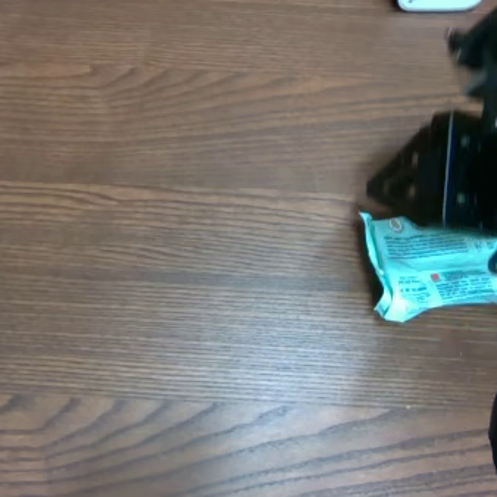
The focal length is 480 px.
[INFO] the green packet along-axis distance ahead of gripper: 9.3 inches
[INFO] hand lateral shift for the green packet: right: 5.7 inches
